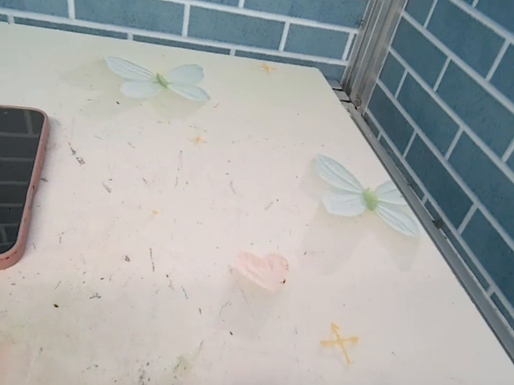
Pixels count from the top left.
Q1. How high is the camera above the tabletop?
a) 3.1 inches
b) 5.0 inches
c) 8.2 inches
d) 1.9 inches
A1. c)

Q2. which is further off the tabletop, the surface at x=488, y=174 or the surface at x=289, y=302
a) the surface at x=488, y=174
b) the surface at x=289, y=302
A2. a)

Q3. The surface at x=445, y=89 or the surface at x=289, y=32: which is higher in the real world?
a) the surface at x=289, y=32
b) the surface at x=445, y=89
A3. b)

